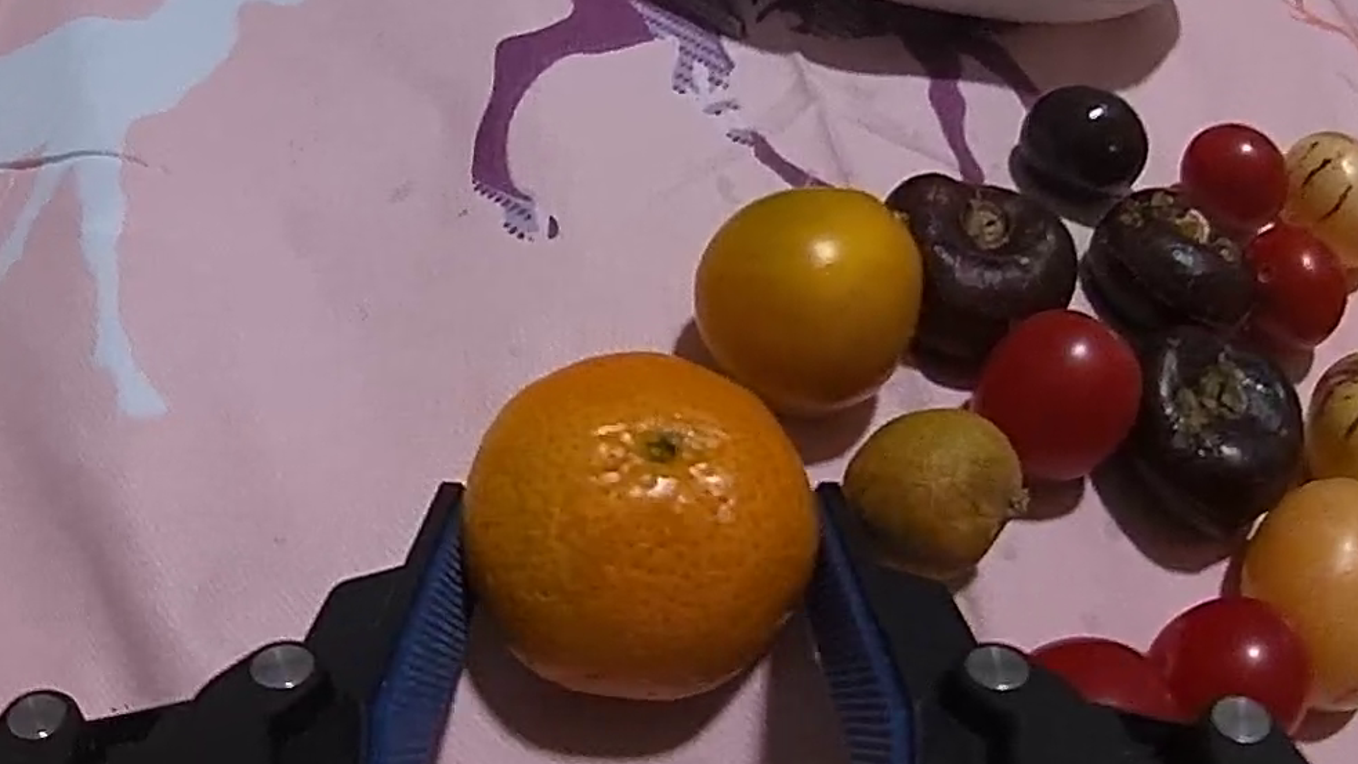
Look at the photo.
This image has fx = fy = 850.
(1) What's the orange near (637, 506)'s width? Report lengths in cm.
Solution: Just about 4.5 cm.
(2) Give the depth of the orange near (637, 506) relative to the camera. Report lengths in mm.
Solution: It's about 96 mm away.
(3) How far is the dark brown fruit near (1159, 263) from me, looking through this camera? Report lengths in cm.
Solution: Depth: 15.4 cm.
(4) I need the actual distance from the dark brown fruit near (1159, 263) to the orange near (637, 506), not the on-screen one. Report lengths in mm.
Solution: I get 128 mm.
